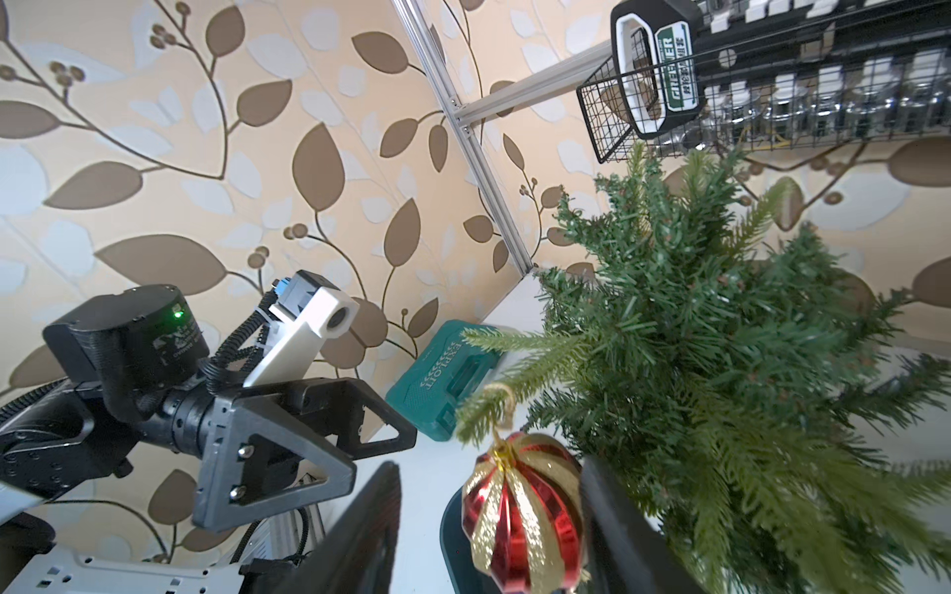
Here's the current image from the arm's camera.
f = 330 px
[request] Left/right offset of the red-and-gold striped ornament @ (523, 508) with respect to the end effector?
[reply] 0.017 meters to the right
[request] Which direction along the image's vertical axis must the gripper shift to point at the red-and-gold striped ornament @ (523, 508)?
A: up B: down
[reply] B
[request] How much further along its pointing direction must the tool tip go to reach the level of the red-and-gold striped ornament @ (523, 508)?
A: 0.048 meters B: 0.005 meters C: 0.023 meters D: 0.011 meters
[reply] C
